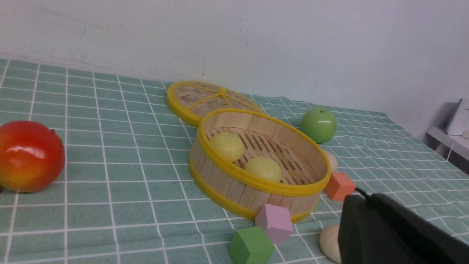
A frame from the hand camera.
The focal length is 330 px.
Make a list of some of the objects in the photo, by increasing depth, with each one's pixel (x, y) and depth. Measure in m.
red apple: [32, 157], 0.343 m
green block: [252, 245], 0.363 m
pink block: [275, 221], 0.417 m
beige ball: [266, 168], 0.475 m
beige ball: [229, 145], 0.493 m
orange block: [339, 185], 0.558 m
round wooden box: [306, 168], 0.576 m
beige ball: [332, 158], 0.632 m
round wooden lid: [190, 101], 0.687 m

